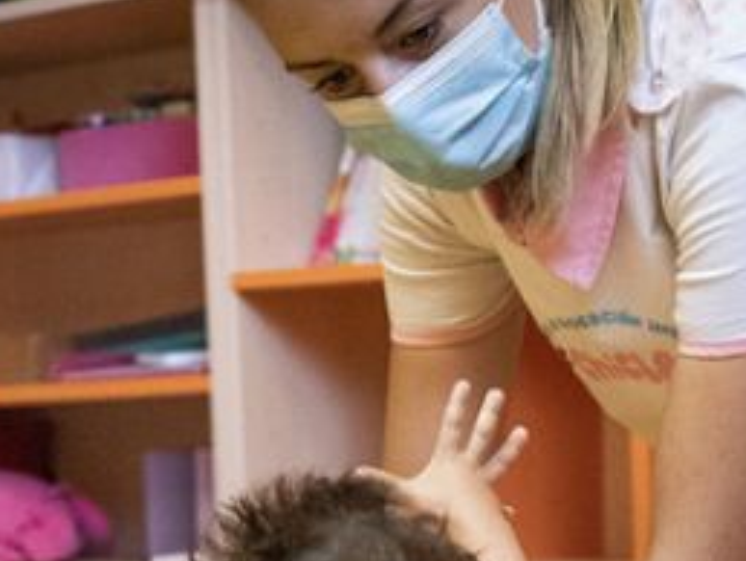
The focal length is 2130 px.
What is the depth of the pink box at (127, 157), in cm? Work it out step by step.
Opposite edges: (56, 161), (198, 143)
Physical span ~ 20.4 cm
Span in pixels = sqrt((198 - 56)**2 + (161 - 143)**2) = 143 px
Depth = focal length * physical span / span in pixels = 2130 * 20.4 / 143 = 303.9 cm
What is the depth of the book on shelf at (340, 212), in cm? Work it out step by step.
Opposite edges: (346, 145), (343, 262)
Physical span ~ 15.6 cm
Span in pixels = sqrt((346 - 343)**2 + (262 - 145)**2) = 117 px
Depth = focal length * physical span / span in pixels = 2130 * 15.6 / 117 = 284.0 cm
